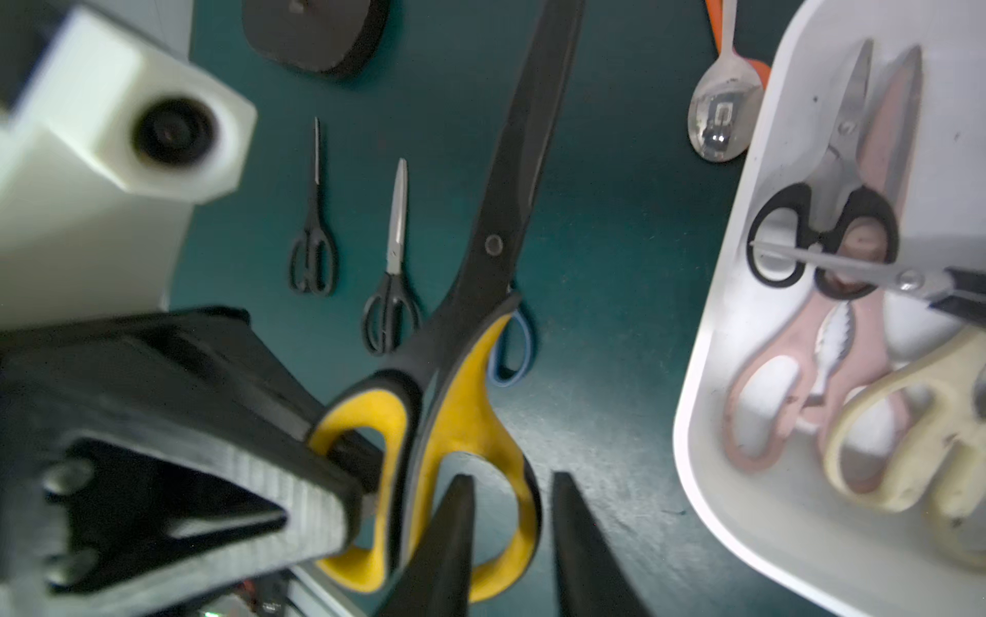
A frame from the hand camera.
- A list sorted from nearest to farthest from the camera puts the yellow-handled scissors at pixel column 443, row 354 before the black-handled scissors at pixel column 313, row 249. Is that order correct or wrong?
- Correct.
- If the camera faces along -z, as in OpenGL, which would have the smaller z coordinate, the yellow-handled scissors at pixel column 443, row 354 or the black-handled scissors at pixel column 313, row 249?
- The black-handled scissors.
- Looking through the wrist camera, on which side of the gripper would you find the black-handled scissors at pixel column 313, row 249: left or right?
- Left.
